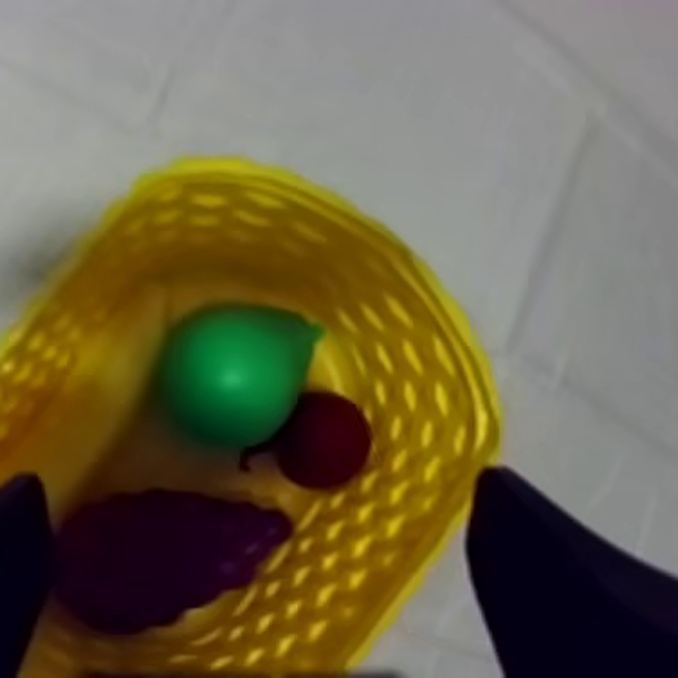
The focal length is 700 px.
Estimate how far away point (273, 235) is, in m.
0.271
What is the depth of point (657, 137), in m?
0.410
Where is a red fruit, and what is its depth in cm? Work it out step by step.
Location: (325, 440)
Edge pixels: (291, 481), (354, 406)
Apparent span = sqrt((354 - 291)**2 + (481 - 406)**2) = 98 px
Physical span ~ 4.5 cm
Distance from the camera = focal length * physical span / apparent span = 700 * 4.5 / 98 = 32.1 cm
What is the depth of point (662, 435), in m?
0.410
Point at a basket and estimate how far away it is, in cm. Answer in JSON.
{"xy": [202, 179], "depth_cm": 23.4}
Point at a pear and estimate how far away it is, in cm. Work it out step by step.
Location: (231, 370)
Edge pixels: (207, 445), (254, 305)
Apparent span = sqrt((254 - 207)**2 + (445 - 305)**2) = 148 px
Physical span ~ 6.2 cm
Distance from the camera = focal length * physical span / apparent span = 700 * 6.2 / 148 = 29.3 cm
